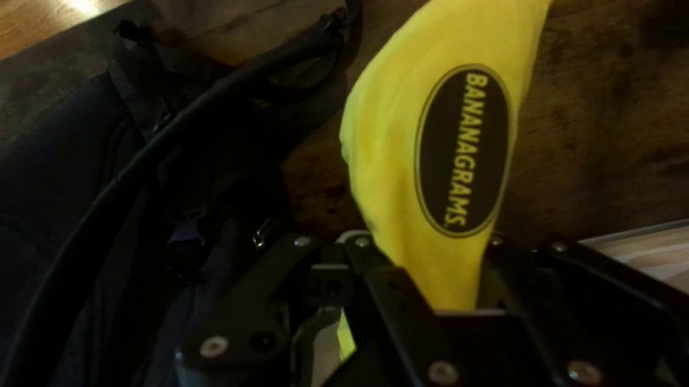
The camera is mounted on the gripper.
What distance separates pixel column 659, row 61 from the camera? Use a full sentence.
Pixel column 659, row 61 is at a depth of 0.332 m.
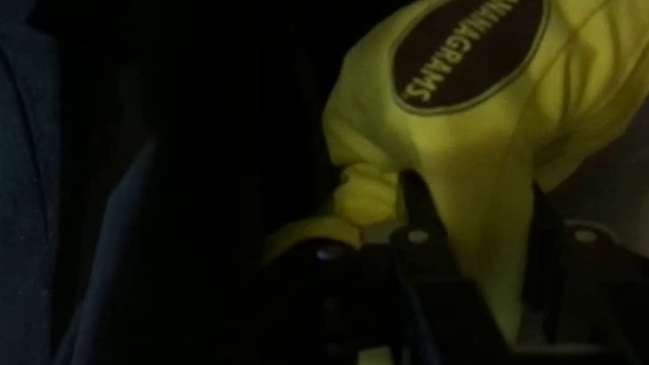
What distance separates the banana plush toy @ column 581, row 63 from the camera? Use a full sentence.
The banana plush toy @ column 581, row 63 is at a depth of 0.142 m.
